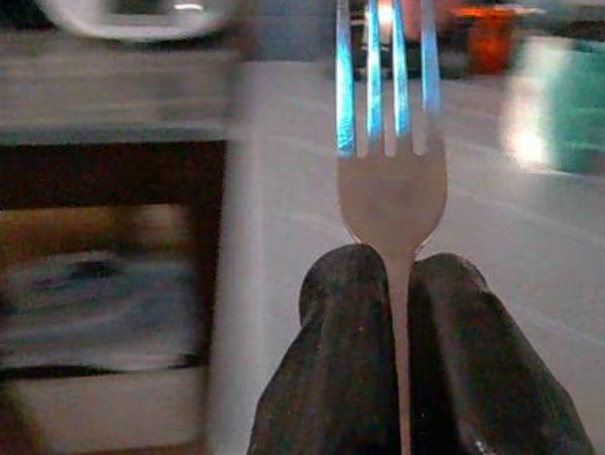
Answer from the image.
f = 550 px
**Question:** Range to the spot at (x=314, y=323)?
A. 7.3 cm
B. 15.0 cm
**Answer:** A. 7.3 cm

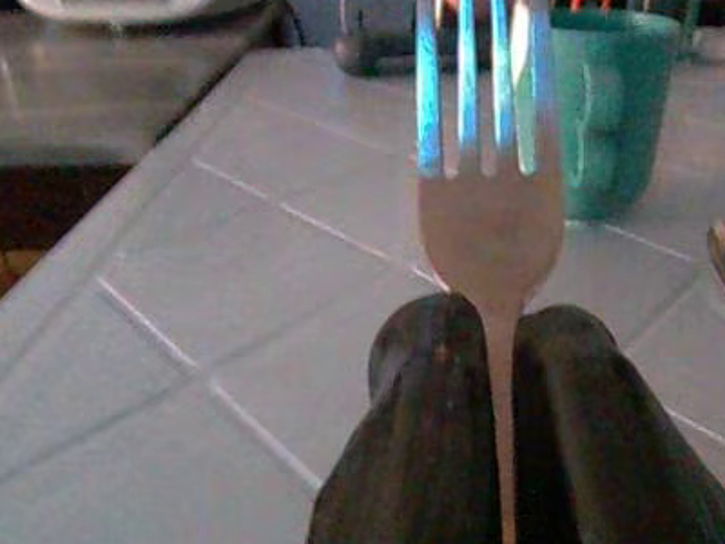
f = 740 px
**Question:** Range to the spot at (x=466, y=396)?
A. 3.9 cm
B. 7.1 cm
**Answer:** B. 7.1 cm

